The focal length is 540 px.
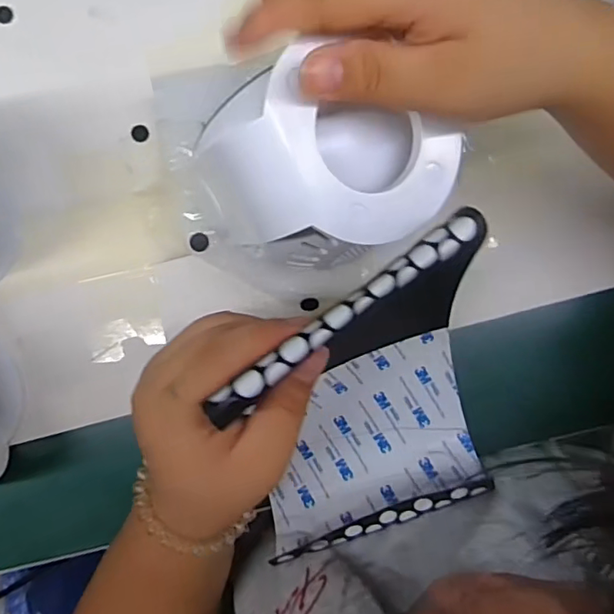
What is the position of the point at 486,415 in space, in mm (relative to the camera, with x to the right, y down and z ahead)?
(180, 109, 546)

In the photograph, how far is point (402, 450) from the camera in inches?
12.73

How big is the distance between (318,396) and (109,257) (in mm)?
150

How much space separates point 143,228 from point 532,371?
1.259 ft

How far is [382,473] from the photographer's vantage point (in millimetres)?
322

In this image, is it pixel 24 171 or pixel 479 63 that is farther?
pixel 24 171

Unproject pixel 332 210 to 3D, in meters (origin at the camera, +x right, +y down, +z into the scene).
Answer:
(0.010, -0.037, 0.210)

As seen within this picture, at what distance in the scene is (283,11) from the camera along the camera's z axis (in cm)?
18.5

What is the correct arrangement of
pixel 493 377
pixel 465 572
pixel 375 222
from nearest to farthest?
pixel 375 222 < pixel 465 572 < pixel 493 377

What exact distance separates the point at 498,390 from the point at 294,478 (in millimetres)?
290

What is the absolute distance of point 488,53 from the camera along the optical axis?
0.621ft

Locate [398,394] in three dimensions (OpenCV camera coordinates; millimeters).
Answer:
(53, 50, 315)

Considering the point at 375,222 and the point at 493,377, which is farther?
the point at 493,377

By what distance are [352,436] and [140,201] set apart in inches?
7.45

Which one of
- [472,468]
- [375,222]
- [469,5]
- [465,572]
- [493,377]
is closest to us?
[469,5]

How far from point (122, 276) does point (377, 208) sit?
0.586 feet

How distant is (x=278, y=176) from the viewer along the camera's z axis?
205mm

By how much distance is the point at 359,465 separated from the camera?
0.32 metres

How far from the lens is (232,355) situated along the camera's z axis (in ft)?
0.64

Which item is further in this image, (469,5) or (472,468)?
(472,468)

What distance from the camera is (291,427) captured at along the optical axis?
0.722 feet

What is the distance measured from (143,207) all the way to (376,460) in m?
0.20

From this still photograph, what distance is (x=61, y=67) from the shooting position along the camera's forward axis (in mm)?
332
